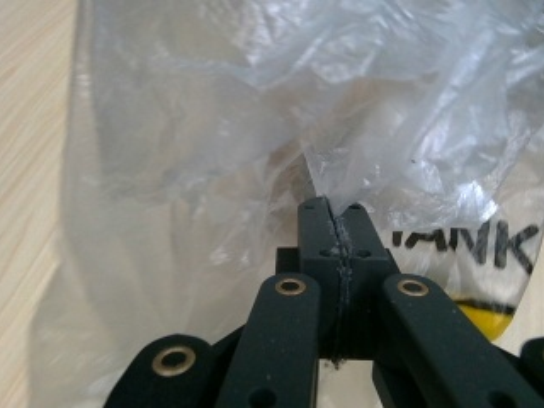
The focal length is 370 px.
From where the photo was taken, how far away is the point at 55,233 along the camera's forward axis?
266mm

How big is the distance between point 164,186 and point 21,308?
0.116m

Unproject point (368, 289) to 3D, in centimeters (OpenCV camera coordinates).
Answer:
(2.1, 1.9, 8.1)

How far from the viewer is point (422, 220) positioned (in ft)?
0.434

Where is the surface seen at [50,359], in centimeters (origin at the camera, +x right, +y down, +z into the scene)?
(-13.0, 9.1, 22.4)

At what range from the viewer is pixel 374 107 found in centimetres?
13.7

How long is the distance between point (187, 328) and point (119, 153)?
0.471ft

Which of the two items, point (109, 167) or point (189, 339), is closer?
point (189, 339)

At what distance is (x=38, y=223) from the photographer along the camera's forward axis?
27.1 cm

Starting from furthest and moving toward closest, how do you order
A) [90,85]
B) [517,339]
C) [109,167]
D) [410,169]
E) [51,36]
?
[51,36]
[90,85]
[109,167]
[517,339]
[410,169]

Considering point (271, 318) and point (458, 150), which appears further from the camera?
point (458, 150)

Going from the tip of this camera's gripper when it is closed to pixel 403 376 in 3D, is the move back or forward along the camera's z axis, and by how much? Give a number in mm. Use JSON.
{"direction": "back", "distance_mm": 44}

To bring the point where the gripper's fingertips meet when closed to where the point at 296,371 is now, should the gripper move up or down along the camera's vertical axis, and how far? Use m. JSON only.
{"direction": "down", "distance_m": 0.016}

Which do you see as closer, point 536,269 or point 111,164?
point 536,269

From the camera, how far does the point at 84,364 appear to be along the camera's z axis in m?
0.221

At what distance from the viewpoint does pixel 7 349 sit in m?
0.228

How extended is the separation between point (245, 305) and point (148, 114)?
0.162 metres

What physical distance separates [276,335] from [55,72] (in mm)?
381

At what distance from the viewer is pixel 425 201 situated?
5.18 inches

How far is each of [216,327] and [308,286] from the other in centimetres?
16.3

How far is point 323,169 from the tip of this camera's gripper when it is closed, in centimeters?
2.8

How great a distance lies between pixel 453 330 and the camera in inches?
2.31

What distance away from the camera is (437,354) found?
2.12 inches

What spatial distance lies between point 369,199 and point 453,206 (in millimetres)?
35

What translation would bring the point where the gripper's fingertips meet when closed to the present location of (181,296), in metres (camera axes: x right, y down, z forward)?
(-0.073, 0.050, 0.118)

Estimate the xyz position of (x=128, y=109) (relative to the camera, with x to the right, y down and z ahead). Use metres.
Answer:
(-0.112, -0.074, 0.297)

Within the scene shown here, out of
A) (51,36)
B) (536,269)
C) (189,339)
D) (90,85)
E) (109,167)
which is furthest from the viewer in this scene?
(51,36)
